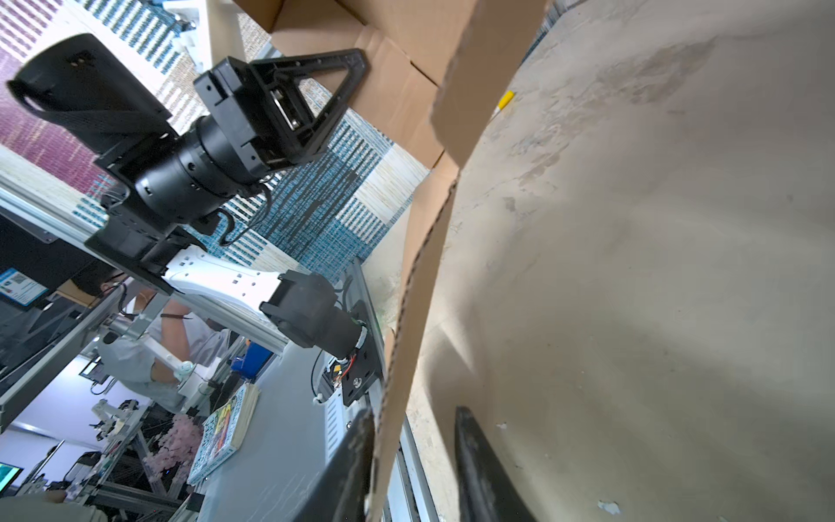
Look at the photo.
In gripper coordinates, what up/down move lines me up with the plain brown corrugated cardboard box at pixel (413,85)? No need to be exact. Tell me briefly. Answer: Move 10 cm up.
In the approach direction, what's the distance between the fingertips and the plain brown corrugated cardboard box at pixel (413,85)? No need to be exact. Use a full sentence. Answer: The plain brown corrugated cardboard box at pixel (413,85) is 19 cm ahead.
